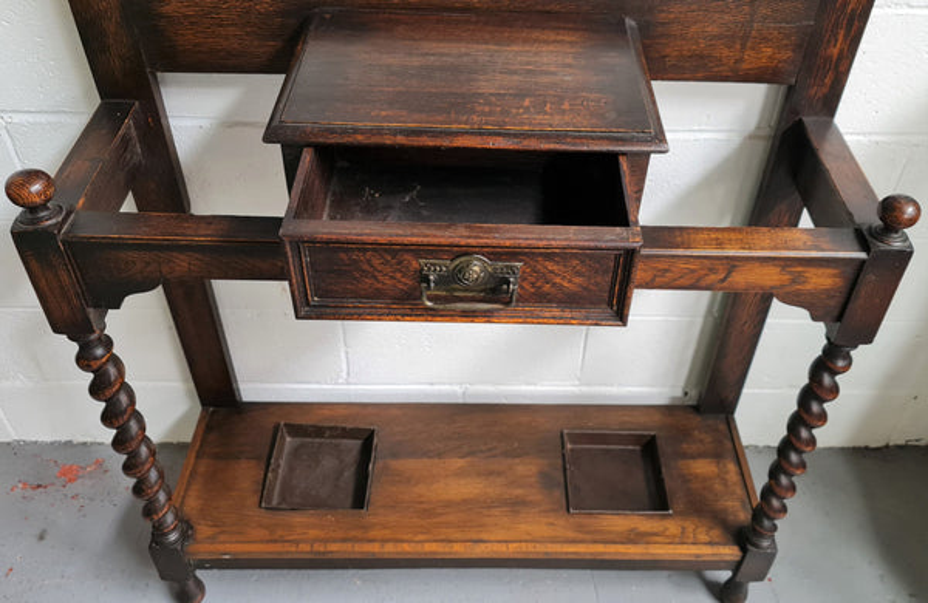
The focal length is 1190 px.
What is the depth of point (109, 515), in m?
1.932
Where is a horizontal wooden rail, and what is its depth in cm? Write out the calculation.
Position in the image: (662, 255)
Edge pixels: (68, 249), (860, 262)
Apparent size = √((860 − 68)² + (262 − 249)²) = 792 px
Actual size ≈ 88.7 cm
Distance from the camera = focal length × actual size ÷ apparent size = 1190 × 88.7 ÷ 792 = 133.3 cm
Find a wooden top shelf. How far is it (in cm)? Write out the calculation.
Position in the image: (469, 84)
Edge pixels: (286, 81), (648, 87)
Apparent size = √((648 − 286)² + (87 − 81)²) = 362 px
Actual size ≈ 41.1 cm
Distance from the camera = focal length × actual size ÷ apparent size = 1190 × 41.1 ÷ 362 = 135.1 cm
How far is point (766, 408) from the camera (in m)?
2.002
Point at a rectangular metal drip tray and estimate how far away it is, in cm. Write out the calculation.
Position in the image: (319, 467)
Edge pixels: (265, 480), (373, 455)
Apparent size = √((373 − 265)² + (480 − 455)²) = 111 px
Actual size ≈ 17.4 cm
Distance from the camera = focal length × actual size ÷ apparent size = 1190 × 17.4 ÷ 111 = 186.5 cm
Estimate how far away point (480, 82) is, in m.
1.349
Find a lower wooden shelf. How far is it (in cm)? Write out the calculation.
Position in the image: (467, 487)
Edge pixels: (180, 487), (750, 492)
Apparent size = √((750 − 180)² + (492 − 487)²) = 570 px
Actual size ≈ 86.6 cm
Distance from the camera = focal length × actual size ÷ apparent size = 1190 × 86.6 ÷ 570 = 180.8 cm
